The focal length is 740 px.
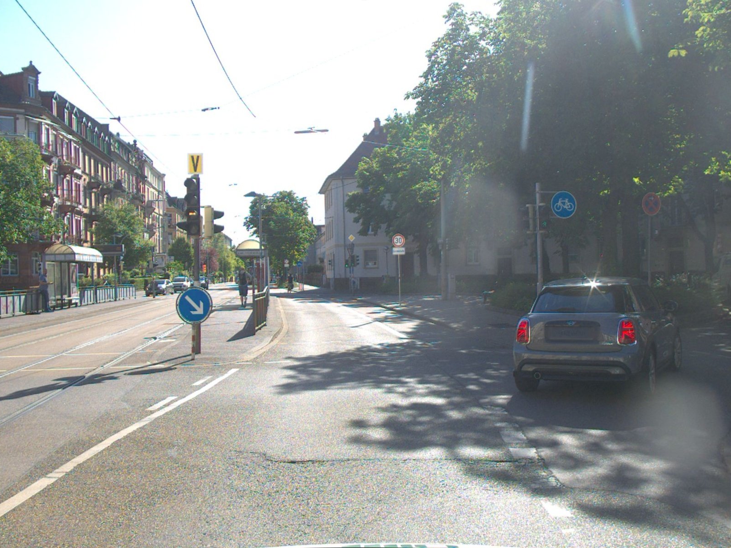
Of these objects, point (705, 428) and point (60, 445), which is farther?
point (705, 428)

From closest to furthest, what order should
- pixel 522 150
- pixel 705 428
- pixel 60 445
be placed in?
pixel 60 445 → pixel 705 428 → pixel 522 150

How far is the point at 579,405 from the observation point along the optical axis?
861cm

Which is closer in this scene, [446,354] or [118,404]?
[118,404]

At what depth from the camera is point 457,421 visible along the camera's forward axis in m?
7.88

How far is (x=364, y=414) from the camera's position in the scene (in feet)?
26.5

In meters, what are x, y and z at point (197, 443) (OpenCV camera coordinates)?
(-1.55, 1.49, 6.81)

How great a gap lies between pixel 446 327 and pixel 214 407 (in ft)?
45.3

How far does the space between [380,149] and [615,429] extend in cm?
5799

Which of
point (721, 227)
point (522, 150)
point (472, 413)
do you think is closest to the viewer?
point (472, 413)

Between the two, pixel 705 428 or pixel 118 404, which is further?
pixel 118 404

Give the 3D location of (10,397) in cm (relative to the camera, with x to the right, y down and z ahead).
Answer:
(-460, 153, 955)

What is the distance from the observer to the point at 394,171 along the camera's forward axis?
60526 mm

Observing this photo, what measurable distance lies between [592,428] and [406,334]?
1236 cm

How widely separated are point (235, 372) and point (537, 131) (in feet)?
41.1

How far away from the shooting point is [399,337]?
18633mm

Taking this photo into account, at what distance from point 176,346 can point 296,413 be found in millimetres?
7746

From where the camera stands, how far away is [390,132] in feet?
206

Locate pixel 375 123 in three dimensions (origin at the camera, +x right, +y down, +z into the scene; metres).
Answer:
(0.97, -14.34, 73.70)

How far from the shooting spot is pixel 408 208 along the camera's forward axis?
169 ft

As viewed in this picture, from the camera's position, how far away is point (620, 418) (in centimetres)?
782

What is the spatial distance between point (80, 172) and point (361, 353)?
71.0 meters

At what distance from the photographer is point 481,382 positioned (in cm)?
1045
